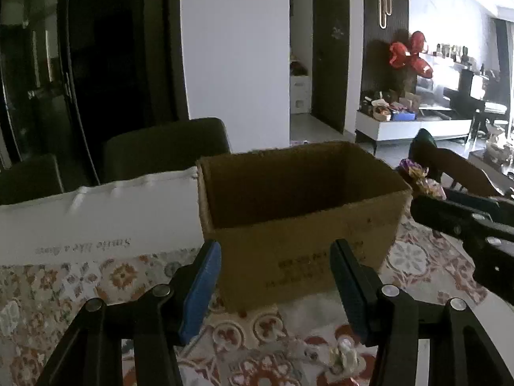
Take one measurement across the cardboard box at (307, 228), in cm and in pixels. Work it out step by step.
True size ≈ 20.1 cm
Edge pixels: (297, 146), (316, 292)
Size in the image = sqrt((316 - 297)^2 + (292 - 146)^2) = 147 px
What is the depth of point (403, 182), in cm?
26.0
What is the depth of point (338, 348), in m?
0.228
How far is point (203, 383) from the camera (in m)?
0.191
